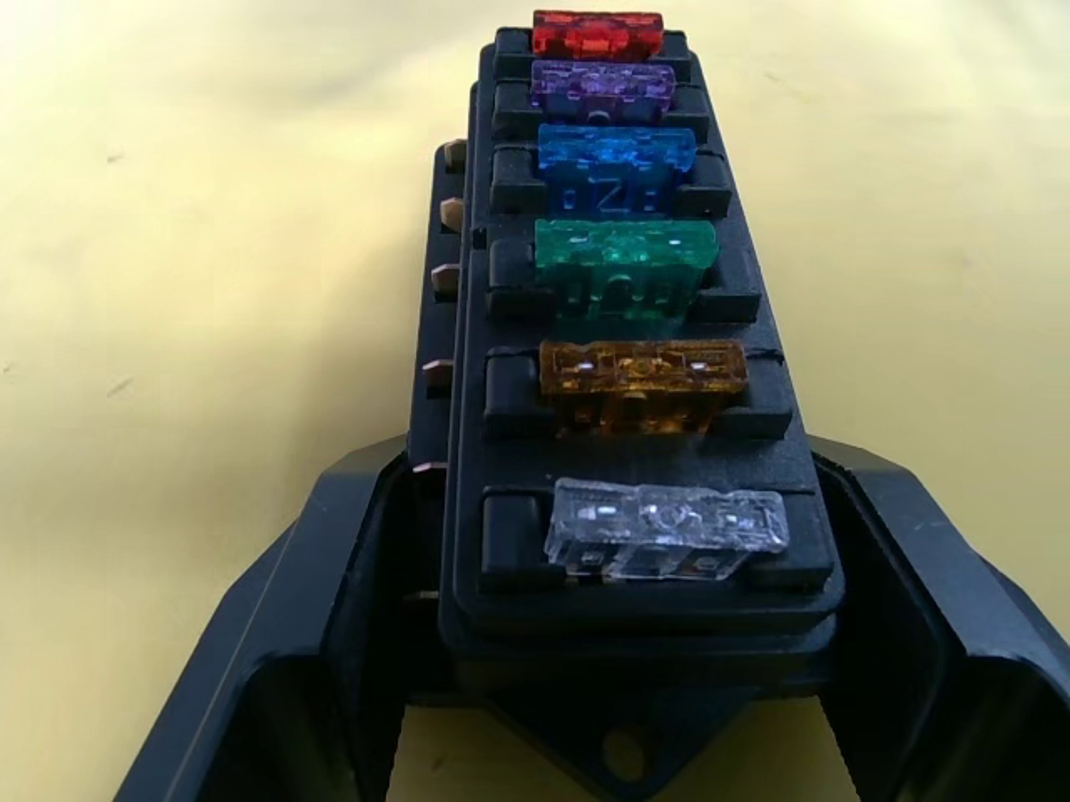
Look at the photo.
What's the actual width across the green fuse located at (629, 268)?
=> 1.1cm
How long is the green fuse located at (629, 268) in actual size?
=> 1.9cm
